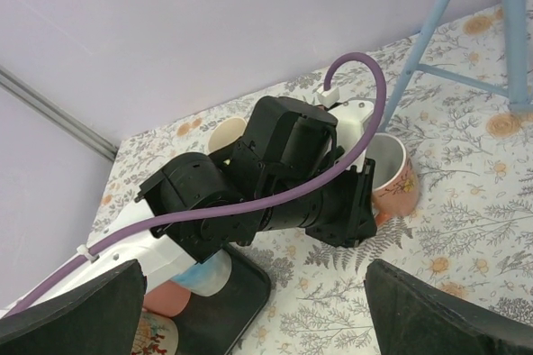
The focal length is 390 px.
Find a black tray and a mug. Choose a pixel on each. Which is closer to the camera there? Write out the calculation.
Black tray: pixel (213, 322), depth ≈ 61.8 cm
Mug: pixel (396, 191), depth ≈ 45.1 cm
Compare the depths: 45.1 < 61.8
Answer: mug
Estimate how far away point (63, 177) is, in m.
0.958
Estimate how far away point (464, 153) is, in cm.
52.1
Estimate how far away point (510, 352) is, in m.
0.065
